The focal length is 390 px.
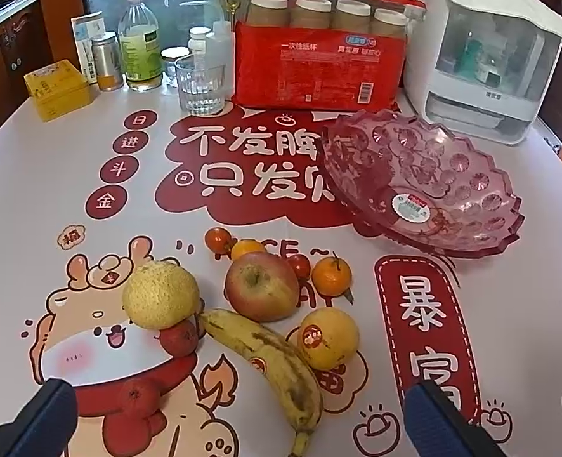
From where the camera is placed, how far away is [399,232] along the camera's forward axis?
0.36m

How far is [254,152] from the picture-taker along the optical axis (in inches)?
21.64

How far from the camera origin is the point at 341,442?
287 millimetres

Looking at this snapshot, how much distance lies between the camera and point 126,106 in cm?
62.6

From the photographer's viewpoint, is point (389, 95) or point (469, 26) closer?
point (469, 26)

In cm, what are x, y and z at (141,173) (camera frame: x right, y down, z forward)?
(-18.6, -7.7, 49.9)

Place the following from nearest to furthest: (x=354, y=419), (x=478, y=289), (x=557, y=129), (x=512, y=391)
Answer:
(x=354, y=419) < (x=512, y=391) < (x=478, y=289) < (x=557, y=129)

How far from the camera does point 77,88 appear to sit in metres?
0.60

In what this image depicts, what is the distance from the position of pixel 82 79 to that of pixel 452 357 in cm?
72.1

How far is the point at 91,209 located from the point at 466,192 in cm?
49.4

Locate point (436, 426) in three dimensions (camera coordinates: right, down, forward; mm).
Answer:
(43, 51, 88)

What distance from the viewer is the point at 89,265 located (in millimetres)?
386

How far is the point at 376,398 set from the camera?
317mm

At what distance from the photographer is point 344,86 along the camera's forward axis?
613mm

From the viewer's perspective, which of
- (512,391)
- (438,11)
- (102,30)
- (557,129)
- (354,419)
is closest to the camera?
(354,419)

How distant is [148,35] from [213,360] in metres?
0.56

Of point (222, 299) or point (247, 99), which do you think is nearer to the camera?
point (222, 299)

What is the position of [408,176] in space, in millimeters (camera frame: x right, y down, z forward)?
(184, -77, 538)

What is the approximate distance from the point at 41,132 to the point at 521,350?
0.77 m

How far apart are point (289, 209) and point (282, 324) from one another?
0.520ft

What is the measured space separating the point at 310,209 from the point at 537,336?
12.64 inches

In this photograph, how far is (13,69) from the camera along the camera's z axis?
1.47 metres

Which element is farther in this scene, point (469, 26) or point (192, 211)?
point (469, 26)
